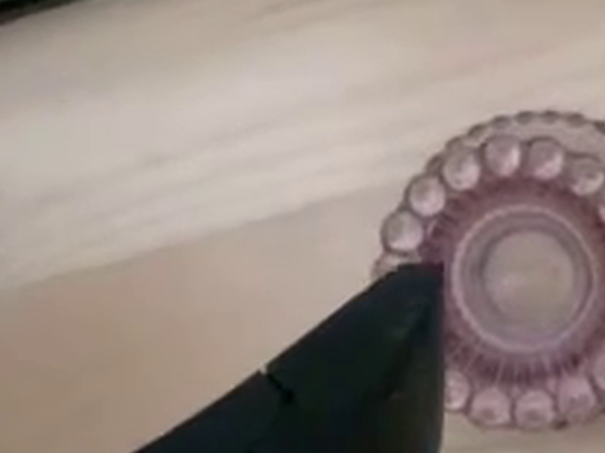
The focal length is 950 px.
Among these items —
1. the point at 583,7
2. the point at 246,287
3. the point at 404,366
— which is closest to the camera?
the point at 404,366

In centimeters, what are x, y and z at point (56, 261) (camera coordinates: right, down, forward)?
(-5.6, 0.7, 24.3)

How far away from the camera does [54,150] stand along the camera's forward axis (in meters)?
0.24

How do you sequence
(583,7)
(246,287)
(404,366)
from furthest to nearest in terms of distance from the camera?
(246,287), (583,7), (404,366)

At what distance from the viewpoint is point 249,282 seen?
0.23 m

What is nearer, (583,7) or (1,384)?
(583,7)

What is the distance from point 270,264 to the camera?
22.7cm

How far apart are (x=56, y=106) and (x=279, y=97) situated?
56 mm

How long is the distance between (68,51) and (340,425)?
19.6 cm

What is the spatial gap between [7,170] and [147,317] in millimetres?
51

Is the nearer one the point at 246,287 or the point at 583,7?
the point at 583,7

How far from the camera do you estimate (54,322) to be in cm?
24.3

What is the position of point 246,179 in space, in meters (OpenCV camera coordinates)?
(-0.012, -0.011, 0.230)

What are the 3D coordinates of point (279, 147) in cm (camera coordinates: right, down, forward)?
(-0.5, -1.9, 22.8)

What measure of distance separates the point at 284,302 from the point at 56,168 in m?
0.07

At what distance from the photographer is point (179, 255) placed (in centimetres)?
23.4

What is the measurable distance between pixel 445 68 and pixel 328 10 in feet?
0.10

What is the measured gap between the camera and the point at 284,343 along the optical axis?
225 millimetres

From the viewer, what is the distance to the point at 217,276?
0.758ft

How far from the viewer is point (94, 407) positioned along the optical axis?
0.24 m

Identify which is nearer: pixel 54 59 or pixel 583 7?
pixel 583 7

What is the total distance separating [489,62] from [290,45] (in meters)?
0.05

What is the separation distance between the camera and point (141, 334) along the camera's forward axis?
23.6cm
